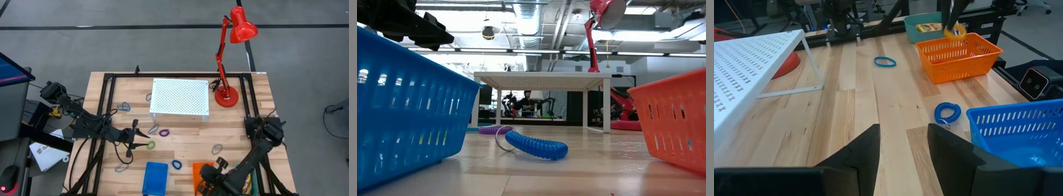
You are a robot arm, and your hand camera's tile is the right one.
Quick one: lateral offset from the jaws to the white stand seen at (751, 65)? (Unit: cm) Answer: left by 20.1 cm
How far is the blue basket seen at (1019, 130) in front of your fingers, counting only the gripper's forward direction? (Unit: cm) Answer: 12.9 cm
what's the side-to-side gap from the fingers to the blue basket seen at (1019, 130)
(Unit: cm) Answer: right by 17.9 cm
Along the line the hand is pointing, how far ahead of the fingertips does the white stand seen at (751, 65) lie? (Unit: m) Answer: 0.146 m
